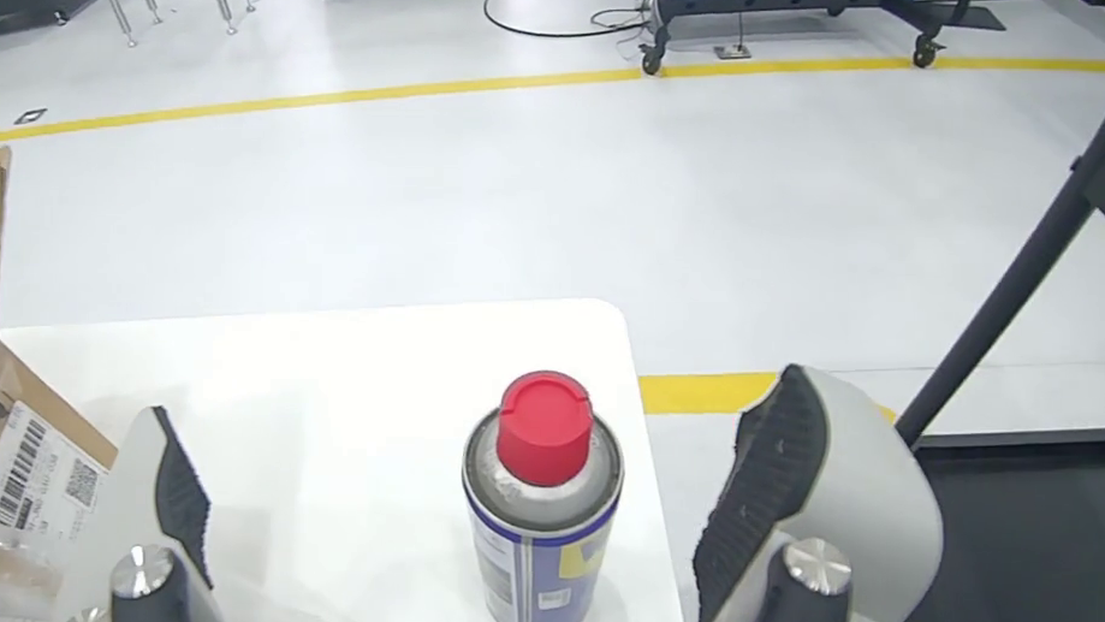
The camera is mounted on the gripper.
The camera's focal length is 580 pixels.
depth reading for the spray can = 20 cm
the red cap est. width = 3 cm
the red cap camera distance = 20 cm
